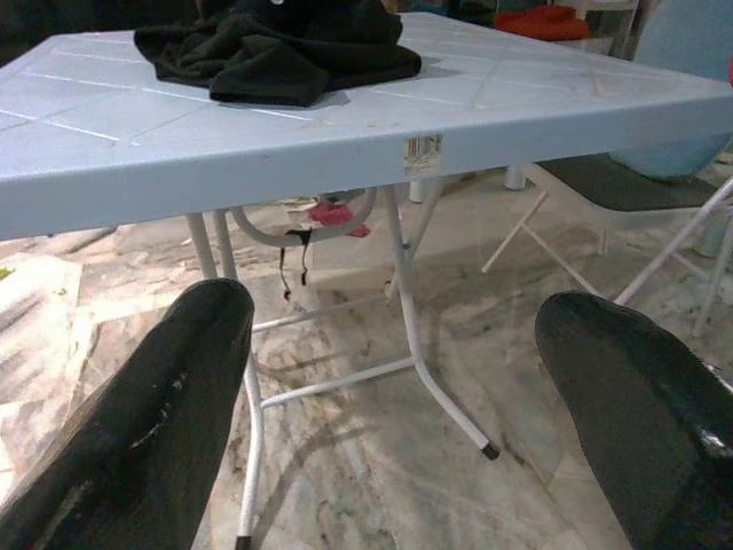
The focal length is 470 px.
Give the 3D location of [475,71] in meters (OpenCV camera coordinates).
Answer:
(0.125, -0.236, 0.540)

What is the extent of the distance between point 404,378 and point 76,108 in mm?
853

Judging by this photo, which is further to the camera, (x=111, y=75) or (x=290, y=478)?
(x=290, y=478)

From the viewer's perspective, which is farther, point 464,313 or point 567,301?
point 464,313

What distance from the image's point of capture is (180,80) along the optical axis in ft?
1.560

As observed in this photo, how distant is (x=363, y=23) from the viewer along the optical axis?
47.8 centimetres

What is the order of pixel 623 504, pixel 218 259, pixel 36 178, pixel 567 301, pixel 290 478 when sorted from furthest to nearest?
pixel 218 259, pixel 290 478, pixel 36 178, pixel 567 301, pixel 623 504

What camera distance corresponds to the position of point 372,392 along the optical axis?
41.73 inches

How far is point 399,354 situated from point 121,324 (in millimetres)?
728

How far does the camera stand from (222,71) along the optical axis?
411 mm

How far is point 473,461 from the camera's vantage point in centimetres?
92.5

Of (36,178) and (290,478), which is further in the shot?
(290,478)

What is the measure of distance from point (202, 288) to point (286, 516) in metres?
0.888

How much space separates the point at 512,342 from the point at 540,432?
0.260 meters

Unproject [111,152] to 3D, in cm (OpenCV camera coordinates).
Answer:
(-17.9, -8.5, 32.3)

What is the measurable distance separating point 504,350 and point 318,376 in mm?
459

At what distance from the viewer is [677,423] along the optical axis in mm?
62

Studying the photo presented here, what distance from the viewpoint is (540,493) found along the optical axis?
877 mm

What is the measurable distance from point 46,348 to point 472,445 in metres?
1.045

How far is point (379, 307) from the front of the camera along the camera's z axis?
1.290m

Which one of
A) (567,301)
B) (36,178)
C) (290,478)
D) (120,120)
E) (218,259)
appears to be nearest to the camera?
(567,301)

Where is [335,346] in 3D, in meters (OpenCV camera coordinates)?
(-0.084, 0.181, 1.170)

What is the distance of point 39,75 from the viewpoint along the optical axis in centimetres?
53.3
